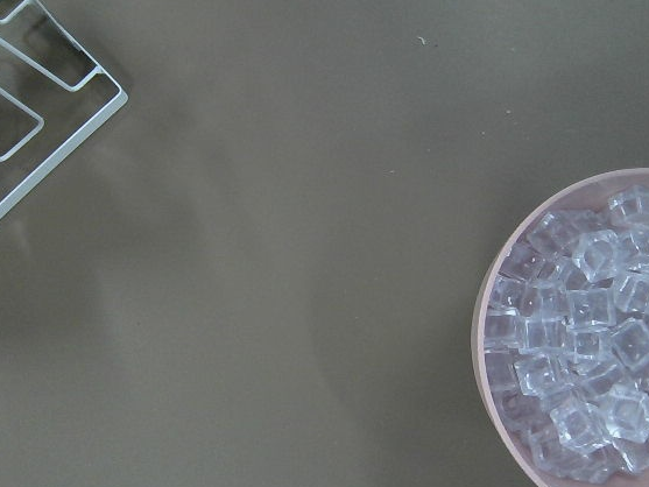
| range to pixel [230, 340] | 38.0 cm |
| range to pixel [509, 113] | 41.0 cm |
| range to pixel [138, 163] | 39.5 cm |
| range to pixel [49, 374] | 37.1 cm |
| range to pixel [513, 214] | 40.0 cm |
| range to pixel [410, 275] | 39.1 cm |
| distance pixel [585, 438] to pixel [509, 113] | 23.1 cm |
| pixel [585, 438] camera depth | 33.0 cm |
